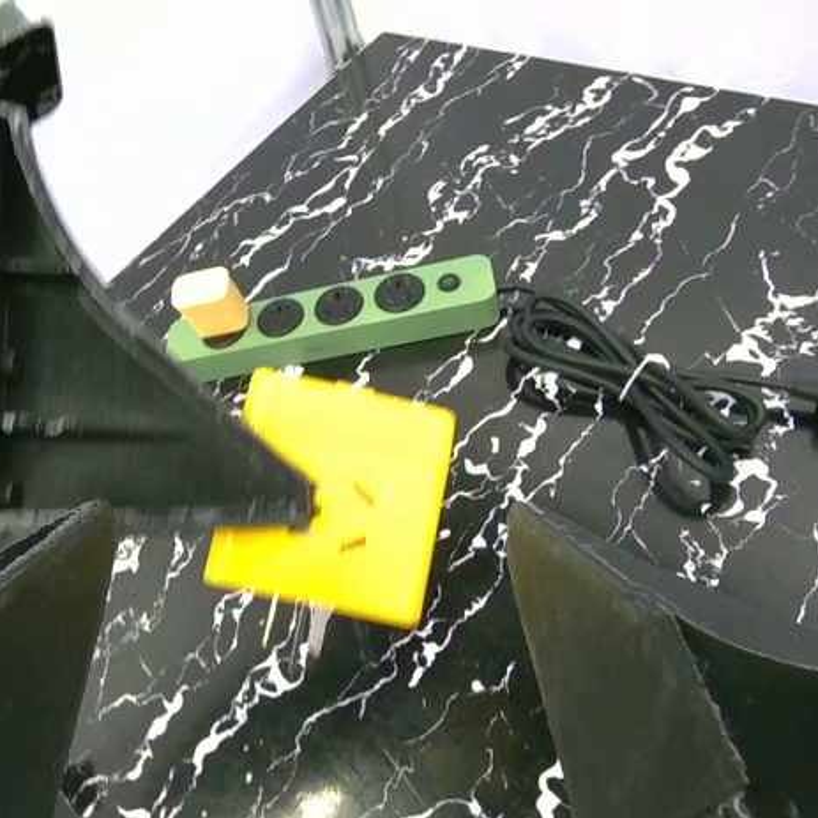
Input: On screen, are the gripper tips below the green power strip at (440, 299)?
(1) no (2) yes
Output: 2
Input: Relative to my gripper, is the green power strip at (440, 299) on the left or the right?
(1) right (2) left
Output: 1
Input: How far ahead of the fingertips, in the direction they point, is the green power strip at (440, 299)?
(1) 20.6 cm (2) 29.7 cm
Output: 2
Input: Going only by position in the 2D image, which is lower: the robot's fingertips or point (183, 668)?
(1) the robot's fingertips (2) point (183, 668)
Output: 2
